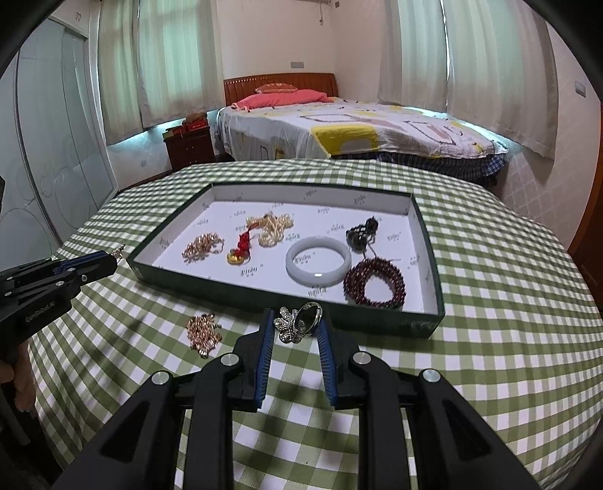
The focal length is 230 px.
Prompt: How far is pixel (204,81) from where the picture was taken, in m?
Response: 1.685 metres.

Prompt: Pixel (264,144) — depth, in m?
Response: 0.859 metres.

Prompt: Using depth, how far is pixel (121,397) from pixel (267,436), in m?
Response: 0.132 metres.

